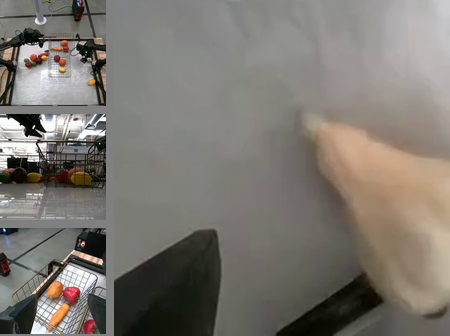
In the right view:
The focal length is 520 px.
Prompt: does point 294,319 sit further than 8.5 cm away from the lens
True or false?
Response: True

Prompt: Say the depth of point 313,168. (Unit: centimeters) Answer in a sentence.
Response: Point 313,168 sits about 17.2 cm away.

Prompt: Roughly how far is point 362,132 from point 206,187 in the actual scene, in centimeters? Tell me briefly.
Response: approx 5.3 cm

